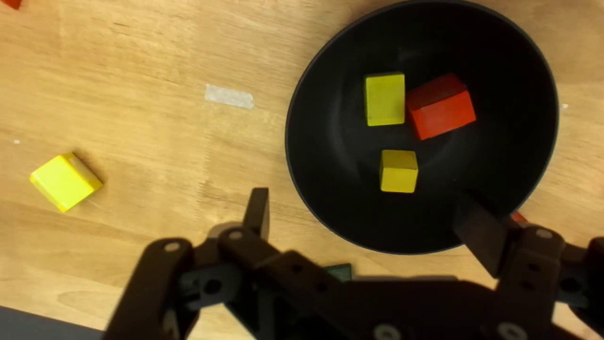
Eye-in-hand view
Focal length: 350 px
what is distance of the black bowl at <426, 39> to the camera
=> It's about 25.0 cm away.
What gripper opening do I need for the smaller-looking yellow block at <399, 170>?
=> The smaller-looking yellow block at <399, 170>: about 2.9 cm.
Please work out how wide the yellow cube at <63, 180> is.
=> I'd put it at 4.1 cm.
